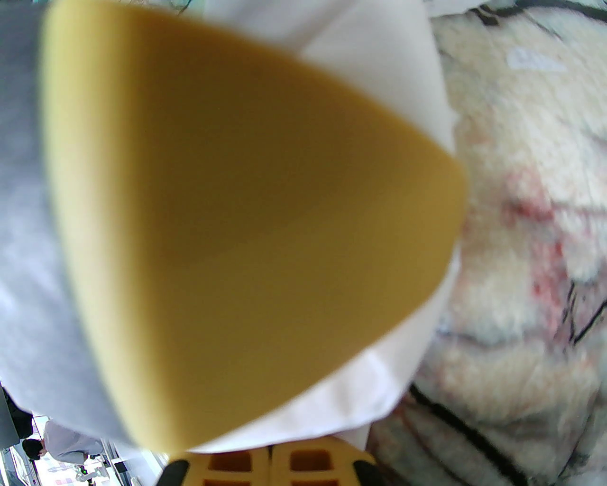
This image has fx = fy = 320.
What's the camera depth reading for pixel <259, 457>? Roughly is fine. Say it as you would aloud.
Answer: Sixty-two millimetres
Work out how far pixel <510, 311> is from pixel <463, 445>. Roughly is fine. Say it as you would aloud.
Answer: Thirty-four millimetres
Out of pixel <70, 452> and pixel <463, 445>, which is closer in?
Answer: Pixel <463, 445>
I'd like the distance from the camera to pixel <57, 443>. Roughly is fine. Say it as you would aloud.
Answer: One thousand four hundred seventy-eight millimetres
